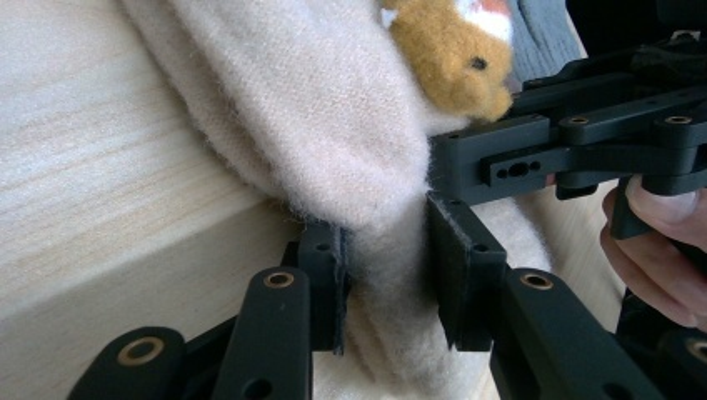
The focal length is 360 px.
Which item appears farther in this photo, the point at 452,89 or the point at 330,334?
the point at 452,89

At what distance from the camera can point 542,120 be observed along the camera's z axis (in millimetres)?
110

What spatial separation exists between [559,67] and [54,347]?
30.6 cm

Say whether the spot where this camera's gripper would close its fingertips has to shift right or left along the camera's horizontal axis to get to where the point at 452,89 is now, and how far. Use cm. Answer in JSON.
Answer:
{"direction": "right", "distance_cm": 1.8}

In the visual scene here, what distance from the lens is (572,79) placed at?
0.151m

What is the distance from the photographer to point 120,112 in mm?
86

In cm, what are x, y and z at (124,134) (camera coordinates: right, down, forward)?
(-5.4, -1.6, 8.5)

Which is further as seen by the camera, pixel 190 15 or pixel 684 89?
pixel 684 89

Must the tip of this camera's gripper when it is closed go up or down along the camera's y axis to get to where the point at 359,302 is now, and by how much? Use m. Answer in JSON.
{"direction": "down", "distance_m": 0.018}

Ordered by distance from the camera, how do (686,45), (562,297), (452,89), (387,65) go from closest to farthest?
(562,297) → (387,65) → (452,89) → (686,45)

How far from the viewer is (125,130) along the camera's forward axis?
0.282 ft

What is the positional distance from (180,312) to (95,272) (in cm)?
2.0

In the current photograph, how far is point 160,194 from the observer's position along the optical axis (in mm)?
87

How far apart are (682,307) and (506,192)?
11.6cm

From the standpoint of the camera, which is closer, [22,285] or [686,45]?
[22,285]

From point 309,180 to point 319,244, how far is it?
13mm

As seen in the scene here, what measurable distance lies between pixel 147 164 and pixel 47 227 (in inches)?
0.93

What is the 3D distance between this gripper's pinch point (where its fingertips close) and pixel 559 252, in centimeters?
14.9

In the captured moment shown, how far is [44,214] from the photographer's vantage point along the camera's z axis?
0.073m

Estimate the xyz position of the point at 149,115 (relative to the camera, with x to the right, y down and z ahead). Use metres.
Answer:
(-0.051, -0.021, 0.090)

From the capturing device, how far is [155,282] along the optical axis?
0.082 metres

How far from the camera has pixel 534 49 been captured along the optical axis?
0.242m

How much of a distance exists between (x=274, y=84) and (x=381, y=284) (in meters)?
0.051

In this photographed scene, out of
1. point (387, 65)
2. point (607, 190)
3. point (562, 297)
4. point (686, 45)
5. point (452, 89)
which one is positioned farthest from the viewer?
point (607, 190)

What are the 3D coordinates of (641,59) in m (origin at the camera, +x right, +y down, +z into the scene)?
(0.110, -0.054, 0.137)

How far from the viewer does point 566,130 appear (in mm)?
110

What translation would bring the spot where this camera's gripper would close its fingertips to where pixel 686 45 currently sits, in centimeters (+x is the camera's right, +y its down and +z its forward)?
(11.4, -6.5, 2.0)
